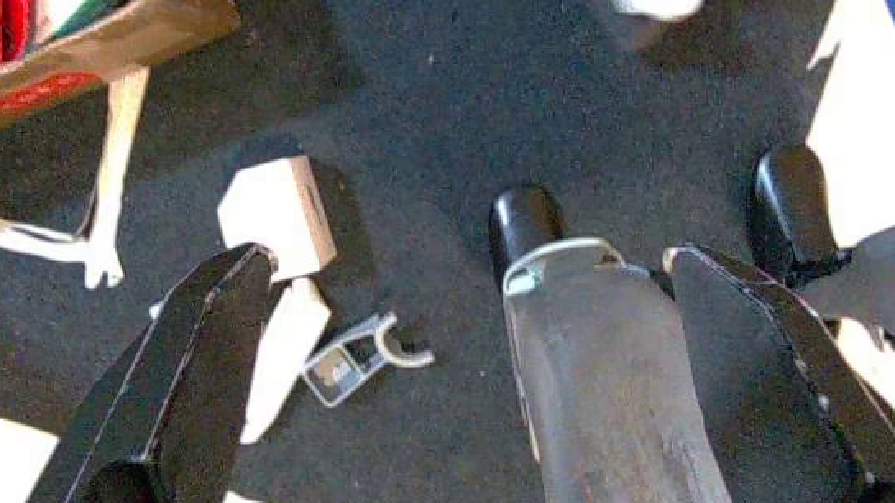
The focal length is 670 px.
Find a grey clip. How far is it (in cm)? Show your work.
Pixel: (334, 372)
Edge pixels: (305, 382), (398, 341)
Apparent size = √((398 − 305)² + (382 − 341)²) = 102 px
Physical size ≈ 9.6 cm
Depth = focal length × physical size / apparent size = 670 × 9.6 / 102 = 63.1 cm
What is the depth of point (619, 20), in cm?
61.3
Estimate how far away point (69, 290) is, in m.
0.67
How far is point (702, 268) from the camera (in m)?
0.10
